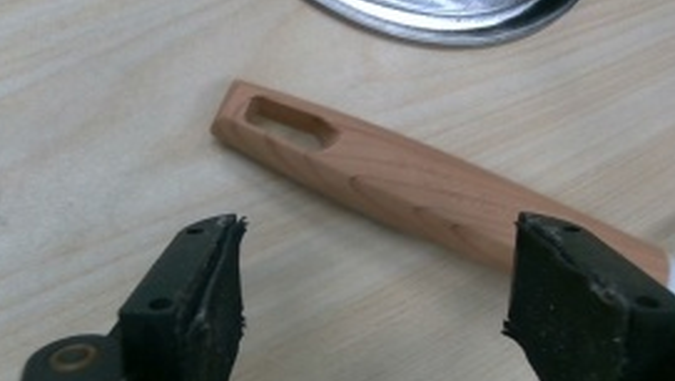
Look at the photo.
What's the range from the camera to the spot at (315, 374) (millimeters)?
Roughly 137 mm.
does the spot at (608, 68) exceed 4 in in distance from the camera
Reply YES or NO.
YES.
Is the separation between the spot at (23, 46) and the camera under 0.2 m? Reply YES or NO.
YES.
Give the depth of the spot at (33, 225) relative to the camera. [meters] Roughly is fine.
Roughly 0.13 m.
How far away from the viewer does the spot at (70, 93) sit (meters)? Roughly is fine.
Roughly 0.14 m.
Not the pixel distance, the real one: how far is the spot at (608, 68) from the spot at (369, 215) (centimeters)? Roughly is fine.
Roughly 10 cm.
